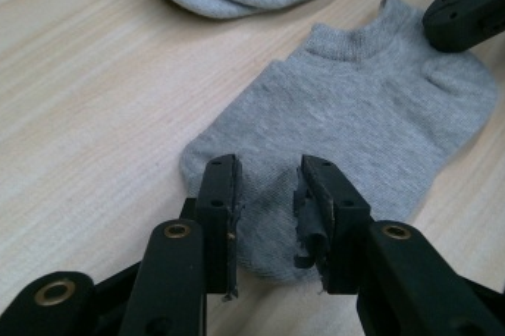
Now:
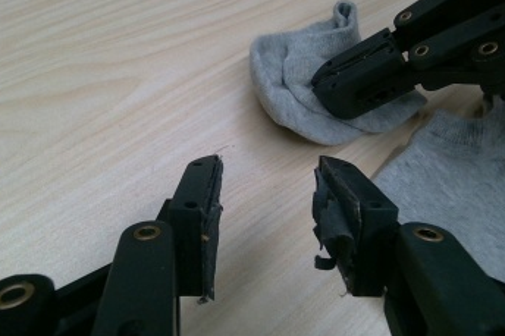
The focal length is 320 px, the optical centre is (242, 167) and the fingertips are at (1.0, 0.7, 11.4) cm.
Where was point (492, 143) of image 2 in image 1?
[376, 57]
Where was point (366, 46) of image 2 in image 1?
out of view
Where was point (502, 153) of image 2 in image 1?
[388, 68]
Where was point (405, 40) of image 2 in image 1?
out of view
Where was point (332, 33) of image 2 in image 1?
out of view
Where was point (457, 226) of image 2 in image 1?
[319, 149]
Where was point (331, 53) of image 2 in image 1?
out of view
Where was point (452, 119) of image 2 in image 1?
[332, 32]
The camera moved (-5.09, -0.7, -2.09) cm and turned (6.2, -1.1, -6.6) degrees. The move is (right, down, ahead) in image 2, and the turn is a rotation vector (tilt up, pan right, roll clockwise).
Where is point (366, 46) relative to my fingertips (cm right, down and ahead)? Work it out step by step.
Match in image 1: out of view, so can't triangulate
Estimated depth ≈ 14.6 cm
Right of the camera = (x − centre x) × depth / focal length = (366 − 242) × 14.6 / 320 = 5.7 cm
Down from the camera = (y − centre y) × depth / focal length = (46 − 167) × 14.6 / 320 = -5.5 cm
From the fingertips = (right, down, depth) − fingertips = (5.7, -5.5, 14.6) − (1.0, 0.7, 11.4) = (4.7, -6.2, 3.2) cm
If I closed now, would that point be between the fingertips? no
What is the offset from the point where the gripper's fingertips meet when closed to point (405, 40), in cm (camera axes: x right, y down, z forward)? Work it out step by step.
Match in image 1: out of view, so can't triangulate
Estimated depth ≈ 14.3 cm
Right of the camera ≈ 7.4 cm
Down from the camera ≈ -5.8 cm
From the fingertips = (right, down, depth) − fingertips = (7.4, -5.8, 14.3) − (1.0, 0.7, 11.4) = (6.4, -6.5, 2.9) cm
If I closed now, would that point be between the fingertips? no
